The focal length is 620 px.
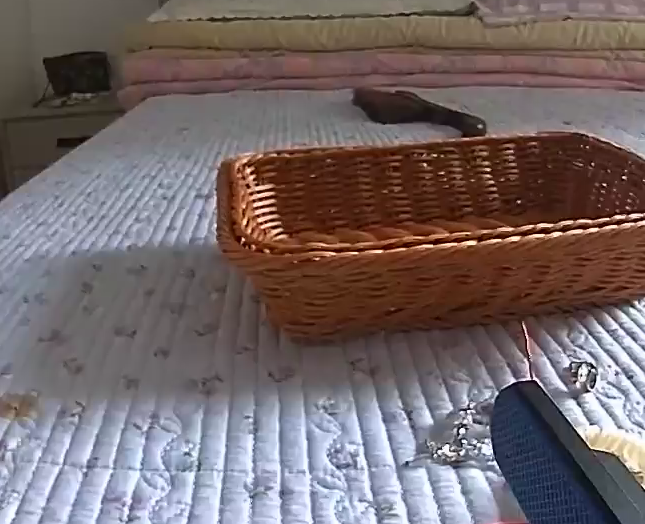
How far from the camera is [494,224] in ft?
1.41

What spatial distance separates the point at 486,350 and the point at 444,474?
0.307 ft

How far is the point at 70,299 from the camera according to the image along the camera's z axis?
1.171 ft

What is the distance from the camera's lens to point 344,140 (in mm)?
745

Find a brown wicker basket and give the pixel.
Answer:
[462,227]

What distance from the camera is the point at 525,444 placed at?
101 mm

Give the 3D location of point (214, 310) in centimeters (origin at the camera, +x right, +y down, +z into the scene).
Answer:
(-6.1, 2.8, 34.7)

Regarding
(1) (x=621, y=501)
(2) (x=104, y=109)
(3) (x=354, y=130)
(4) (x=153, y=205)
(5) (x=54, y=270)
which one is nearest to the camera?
(1) (x=621, y=501)

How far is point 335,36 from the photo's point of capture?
46.82 inches

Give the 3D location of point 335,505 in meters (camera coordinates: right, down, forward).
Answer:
(0.007, 0.088, 0.212)

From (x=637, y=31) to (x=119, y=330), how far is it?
1331mm

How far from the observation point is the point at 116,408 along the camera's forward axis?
0.850 feet

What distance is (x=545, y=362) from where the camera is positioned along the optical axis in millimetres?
289

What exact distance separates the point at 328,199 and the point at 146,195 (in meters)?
0.20

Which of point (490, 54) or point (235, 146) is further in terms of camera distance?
point (490, 54)

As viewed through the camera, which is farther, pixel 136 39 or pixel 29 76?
pixel 29 76

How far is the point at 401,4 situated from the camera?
1216 mm

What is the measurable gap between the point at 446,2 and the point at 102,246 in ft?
3.41
